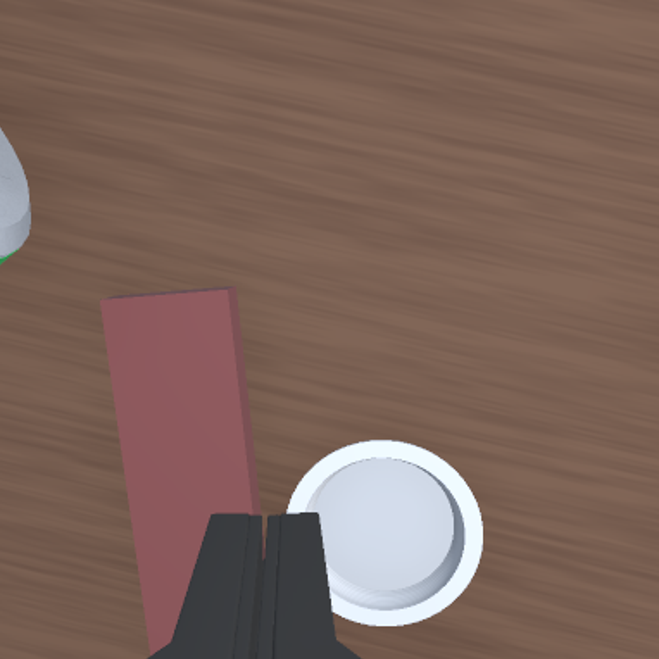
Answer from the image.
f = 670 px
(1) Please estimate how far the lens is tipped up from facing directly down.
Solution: about 10 deg
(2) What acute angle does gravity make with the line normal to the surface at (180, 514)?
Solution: about 0 deg
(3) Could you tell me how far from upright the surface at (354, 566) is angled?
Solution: about 90 deg
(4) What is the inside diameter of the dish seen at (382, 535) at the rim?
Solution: about 0.04 m
